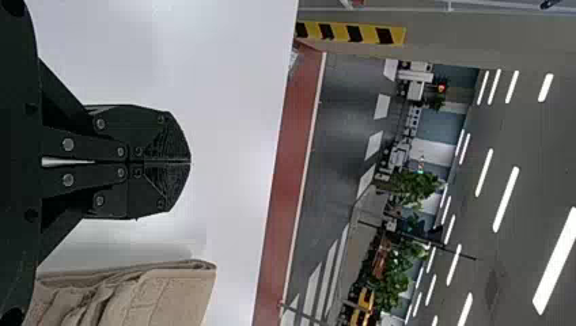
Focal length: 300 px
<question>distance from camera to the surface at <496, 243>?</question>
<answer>Seen from the camera, the surface at <496, 243> lies at a depth of 511.5 cm.</answer>
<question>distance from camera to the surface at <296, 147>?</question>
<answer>Seen from the camera, the surface at <296, 147> lies at a depth of 292.3 cm.</answer>
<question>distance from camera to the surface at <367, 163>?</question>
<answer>Seen from the camera, the surface at <367, 163> lies at a depth of 697.1 cm.</answer>
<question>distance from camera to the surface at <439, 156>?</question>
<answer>Seen from the camera, the surface at <439, 156> lies at a depth of 1211.1 cm.</answer>
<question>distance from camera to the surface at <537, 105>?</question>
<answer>Seen from the camera, the surface at <537, 105> lies at a depth of 500.0 cm.</answer>
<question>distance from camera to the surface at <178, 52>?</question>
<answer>Seen from the camera, the surface at <178, 52> lies at a depth of 28.2 cm.</answer>
